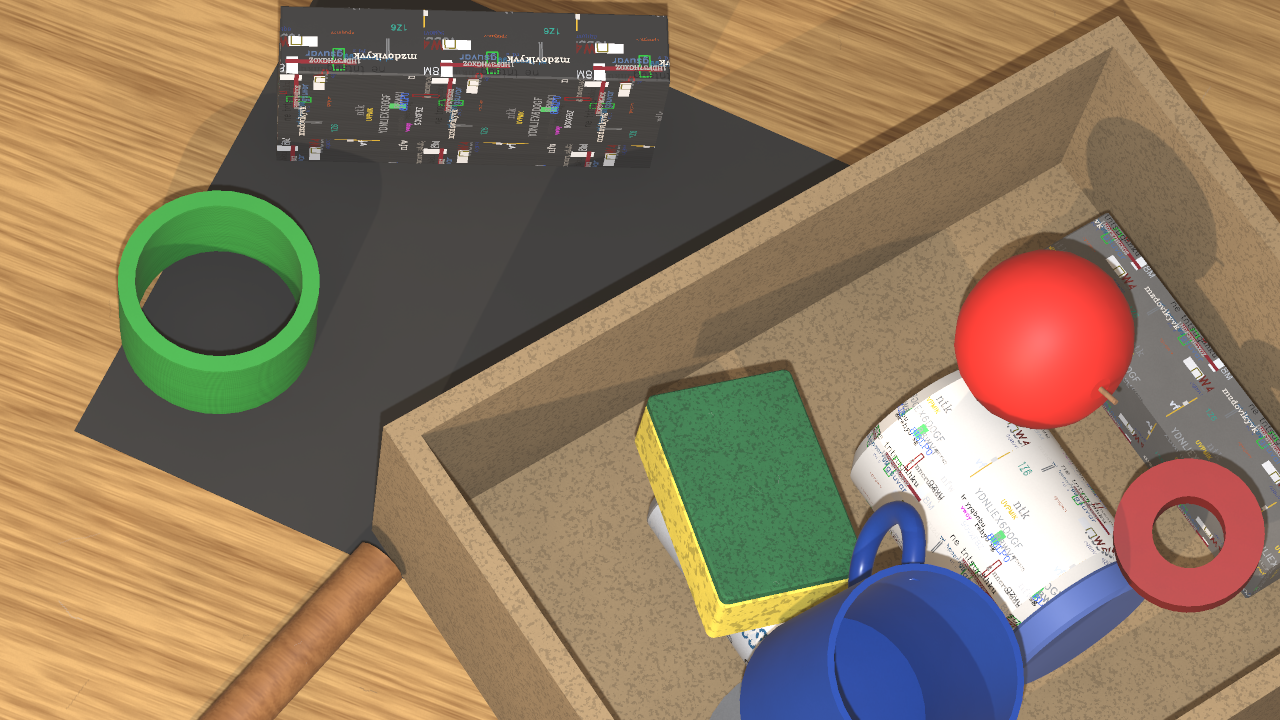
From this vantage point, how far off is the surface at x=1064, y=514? 1.69 meters.
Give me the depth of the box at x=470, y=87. 1.75 meters.
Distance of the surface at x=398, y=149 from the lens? 1.81 meters.
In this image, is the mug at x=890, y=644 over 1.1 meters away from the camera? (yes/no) Yes.
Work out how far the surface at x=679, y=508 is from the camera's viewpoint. 1.66 meters.
